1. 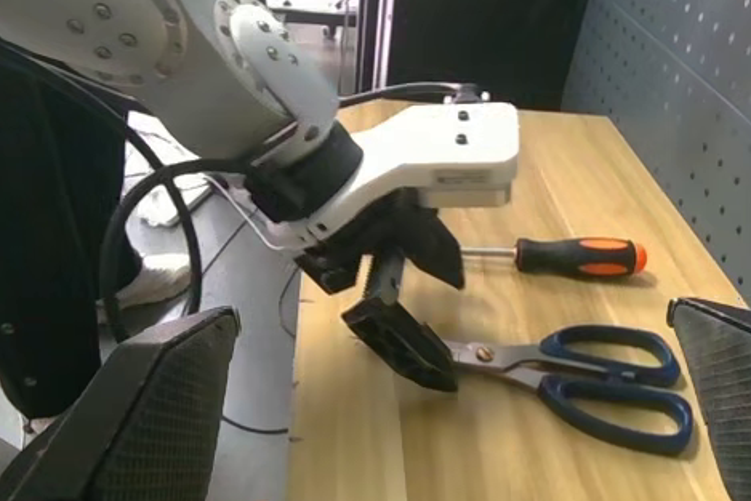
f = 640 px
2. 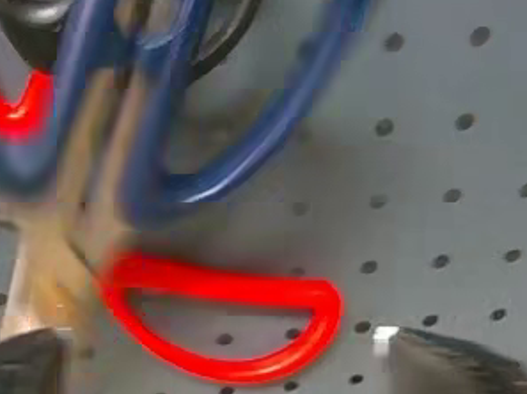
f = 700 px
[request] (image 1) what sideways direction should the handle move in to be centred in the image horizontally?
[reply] Left.
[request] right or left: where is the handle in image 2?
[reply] Left.
